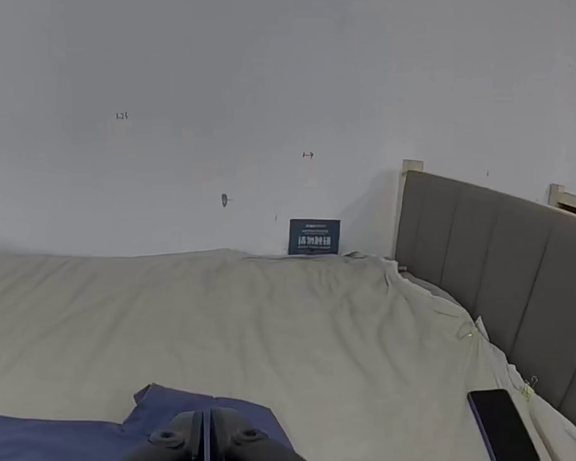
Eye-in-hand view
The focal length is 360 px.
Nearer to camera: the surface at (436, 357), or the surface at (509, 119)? The surface at (436, 357)
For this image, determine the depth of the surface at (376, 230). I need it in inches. 50.1 inches
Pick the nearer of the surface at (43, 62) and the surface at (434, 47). The surface at (43, 62)
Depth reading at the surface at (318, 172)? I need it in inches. 46.9 inches
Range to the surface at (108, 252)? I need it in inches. 44.5 inches
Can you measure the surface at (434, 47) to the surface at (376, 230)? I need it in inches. 27.9 inches
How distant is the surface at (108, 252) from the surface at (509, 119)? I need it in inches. 64.1 inches
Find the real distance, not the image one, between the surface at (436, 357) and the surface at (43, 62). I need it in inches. 55.0 inches
